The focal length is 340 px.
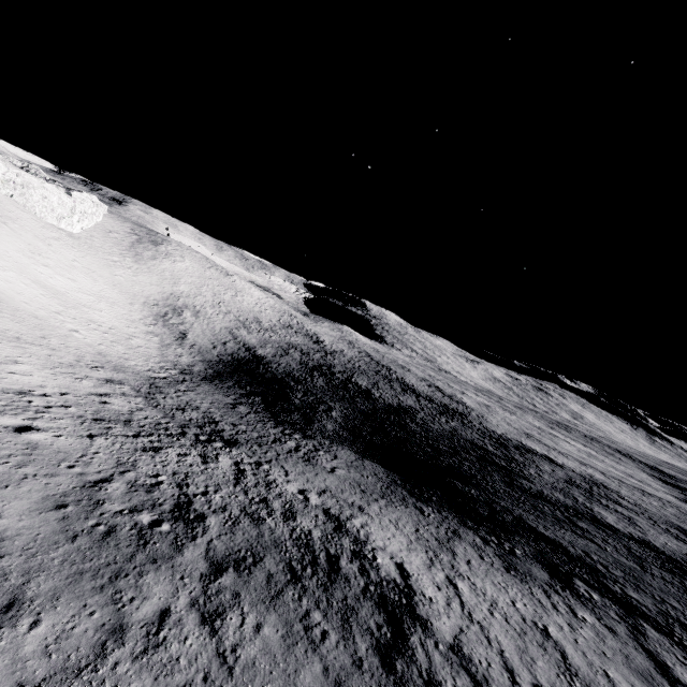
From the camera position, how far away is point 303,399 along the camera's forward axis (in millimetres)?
54969

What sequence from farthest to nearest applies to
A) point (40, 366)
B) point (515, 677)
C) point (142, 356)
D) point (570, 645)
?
point (142, 356)
point (40, 366)
point (570, 645)
point (515, 677)

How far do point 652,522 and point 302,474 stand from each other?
45142 mm

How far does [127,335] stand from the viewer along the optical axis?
5203 cm

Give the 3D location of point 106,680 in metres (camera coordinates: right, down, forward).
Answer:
(-5.07, 7.21, 7.36)

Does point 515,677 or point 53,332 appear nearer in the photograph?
point 515,677

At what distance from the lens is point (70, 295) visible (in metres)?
48.8

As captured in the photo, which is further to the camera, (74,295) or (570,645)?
(74,295)

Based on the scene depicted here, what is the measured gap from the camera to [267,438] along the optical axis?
34.4 meters

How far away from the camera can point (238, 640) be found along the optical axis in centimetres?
962

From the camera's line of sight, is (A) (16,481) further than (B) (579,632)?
No

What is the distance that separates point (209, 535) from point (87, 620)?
5.75 metres

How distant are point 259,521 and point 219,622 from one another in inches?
272

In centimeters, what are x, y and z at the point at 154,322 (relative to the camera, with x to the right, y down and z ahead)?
(-3513, -388, 6369)

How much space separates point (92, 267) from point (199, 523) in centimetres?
6566

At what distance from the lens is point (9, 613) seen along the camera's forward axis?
789 centimetres

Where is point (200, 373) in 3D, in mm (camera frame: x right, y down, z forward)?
(-22580, 4651, 54125)

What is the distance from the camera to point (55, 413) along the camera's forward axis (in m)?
20.1

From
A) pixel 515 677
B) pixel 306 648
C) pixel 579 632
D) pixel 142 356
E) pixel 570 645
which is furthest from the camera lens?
pixel 142 356

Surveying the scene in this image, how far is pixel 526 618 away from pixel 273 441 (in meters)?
23.8

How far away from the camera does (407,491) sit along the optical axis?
30984 mm

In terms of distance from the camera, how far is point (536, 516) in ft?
106

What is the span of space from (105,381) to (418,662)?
3323cm
